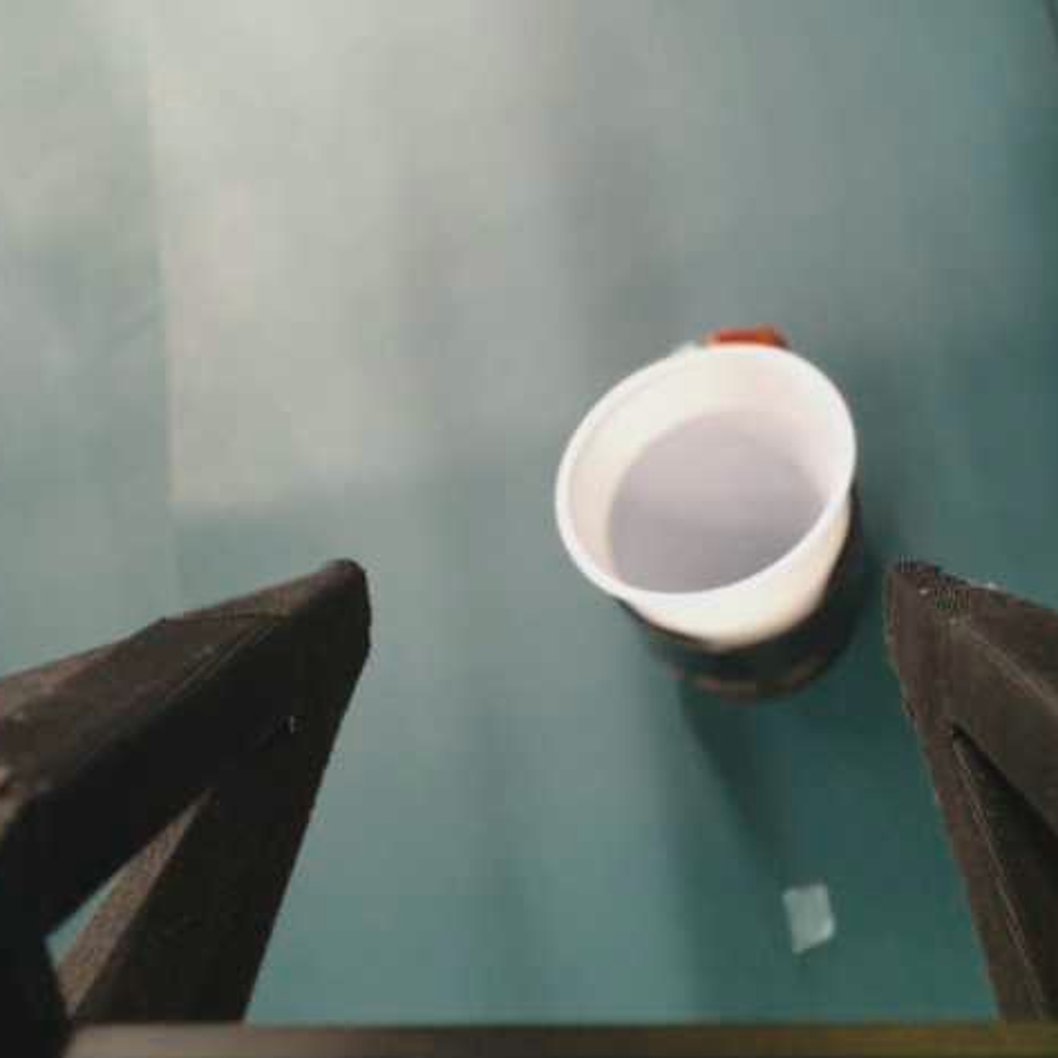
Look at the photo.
width of the cup?
Answer: 89 millimetres
For this image, determine the depth of the cup.
Answer: 404 millimetres
